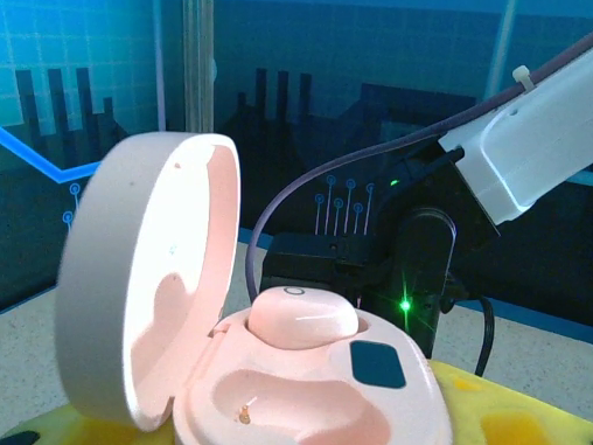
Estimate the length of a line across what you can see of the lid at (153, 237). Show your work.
True size: about 3.6 cm
Opposite edges: (107, 418), (181, 133)
Size in the image = sqrt((181 - 107)^2 + (418 - 133)^2) = 294 px
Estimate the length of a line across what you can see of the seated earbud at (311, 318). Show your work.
True size: about 2.0 cm
Opposite edges: (249, 318), (357, 318)
Size in the image = 357 - 249 = 108 px
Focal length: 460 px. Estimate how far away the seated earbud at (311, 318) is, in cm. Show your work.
Depth = focal length * true size / size in the image = 460 * 2.0 / 108 = 8.5 cm
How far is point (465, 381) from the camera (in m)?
0.07
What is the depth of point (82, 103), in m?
0.65
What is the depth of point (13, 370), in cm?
49.2
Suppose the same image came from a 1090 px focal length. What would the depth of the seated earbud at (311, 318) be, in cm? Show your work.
Depth = focal length * true size / size in the image = 1090 * 2.0 / 108 = 20.2 cm
